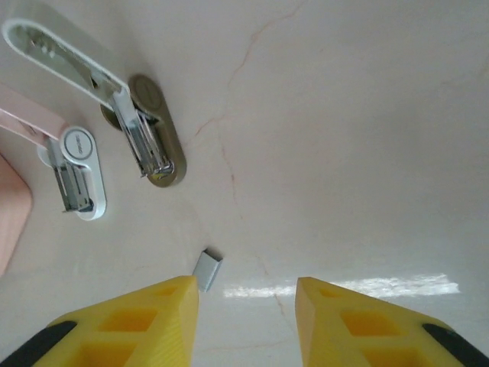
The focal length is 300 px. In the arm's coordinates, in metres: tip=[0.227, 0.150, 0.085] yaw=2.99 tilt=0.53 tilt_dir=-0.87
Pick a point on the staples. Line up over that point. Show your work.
Staples: pixel (207, 271)
Spot straight below the gripper: (302, 231)
Offset right in the picture ≈ -0.057 m
Offset up in the picture ≈ -0.031 m
Picture right, in the arm's axes = (cos(yaw), sin(yaw)) = (cos(2.99), sin(2.99)) = (-0.989, 0.151)
Picture up, in the arm's axes = (-sin(yaw), cos(yaw)) = (-0.151, -0.989)
Move = offset right × picture right + offset up × picture up = -0.057 × (-0.989, 0.151) + (-0.031) × (-0.151, -0.989) = (0.061, 0.022) m
Target = tip + move = (0.227, 0.150) + (0.061, 0.022) = (0.288, 0.172) m
Length of the move = √(0.061² + 0.022²) = 0.065 m
Lined up already (within 0.02 m)? 0.065 ≥ 0.02, so no
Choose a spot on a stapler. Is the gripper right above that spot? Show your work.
Stapler: pixel (145, 126)
Spot straight below the gripper: (302, 231)
Offset right in the picture ≈ -0.087 m
Offset up in the picture ≈ 0.055 m
Picture right, in the arm's axes = (cos(yaw), sin(yaw)) = (cos(2.99), sin(2.99)) = (-0.989, 0.151)
Picture up, in the arm's axes = (-sin(yaw), cos(yaw)) = (-0.151, -0.989)
Move = offset right × picture right + offset up × picture up = -0.087 × (-0.989, 0.151) + 0.055 × (-0.151, -0.989) = (0.078, -0.068) m
Target = tip + move = (0.227, 0.150) + (0.078, -0.068) = (0.305, 0.082) m
Length of the move = √(0.078² + (-0.068)²) = 0.103 m
Lined up (within 0.02 m)? 0.103 ≥ 0.02, so no
